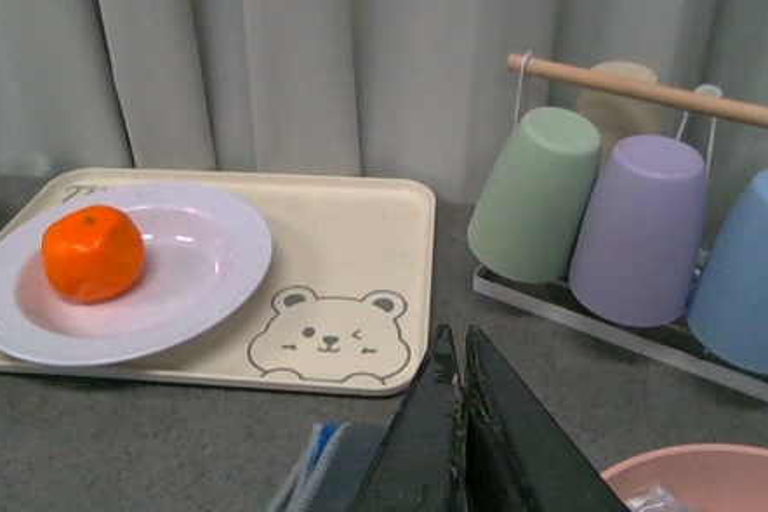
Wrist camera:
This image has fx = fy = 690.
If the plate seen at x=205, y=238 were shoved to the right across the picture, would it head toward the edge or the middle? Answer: the middle
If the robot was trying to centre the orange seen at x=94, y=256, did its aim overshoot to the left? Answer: no
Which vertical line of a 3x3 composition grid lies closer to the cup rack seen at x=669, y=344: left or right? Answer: right
